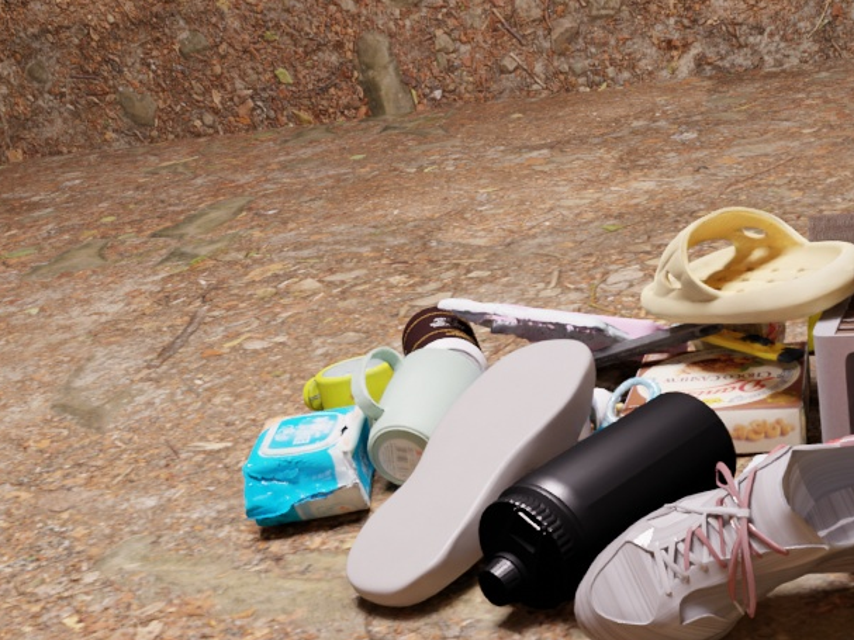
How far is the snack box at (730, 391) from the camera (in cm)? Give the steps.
Opposite edges: (637, 373), (805, 373)
Physical span across the view ≈ 13.8 cm
Apparent span = 805 - 637 = 168 px
Focal length ≈ 1290 px
Depth = focal length * physical span / apparent span = 1290 * 13.8 / 168 = 106.0 cm
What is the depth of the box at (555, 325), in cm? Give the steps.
Opposite edges: (437, 306), (701, 336)
Physical span across the view ≈ 24.5 cm
Apparent span = sqrt((701 - 437)^2 + (336 - 306)^2) = 266 px
Depth = focal length * physical span / apparent span = 1290 * 24.5 / 266 = 118.8 cm
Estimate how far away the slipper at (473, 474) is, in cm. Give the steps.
Opposite edges: (584, 343), (366, 600)
Physical span across the view ≈ 24.7 cm
Apparent span = sqrt((584 - 366)^2 + (600 - 343)^2) = 337 px
Depth = focal length * physical span / apparent span = 1290 * 24.7 / 337 = 94.5 cm
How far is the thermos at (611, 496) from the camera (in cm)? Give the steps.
Opposite edges: (481, 591), (714, 410)
Physical span across the view ≈ 19.7 cm
Apparent span = sqrt((714 - 481)^2 + (591 - 410)^2) = 295 px
Depth = focal length * physical span / apparent span = 1290 * 19.7 / 295 = 86.1 cm
